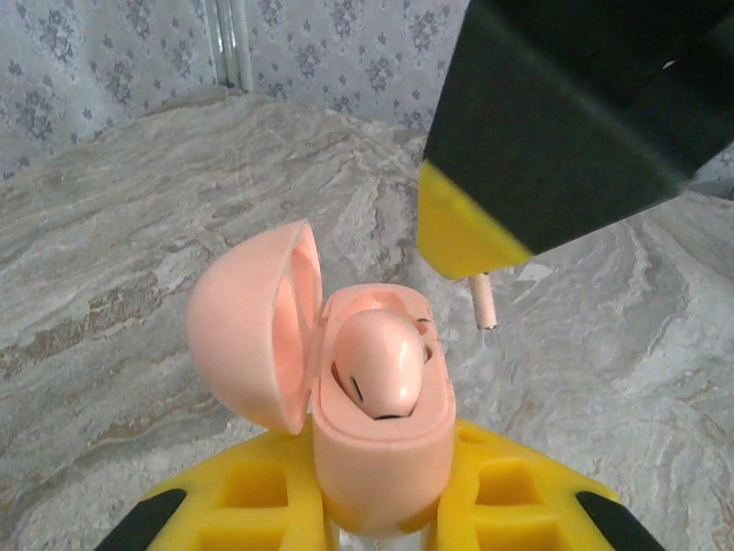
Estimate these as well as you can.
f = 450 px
### please estimate depth for the open pink plastic charging case at pixel x=384, y=442
Give it in millimeters.
55

### Verify: the surface at x=510, y=208 has smaller depth from the camera than the surface at x=690, y=342.
yes

### I'd like the distance from the camera to the surface at x=352, y=243. Give it in millimeters.
394

### Distance from camera to the surface at x=330, y=505: does it exceed 110 millimetres?
no

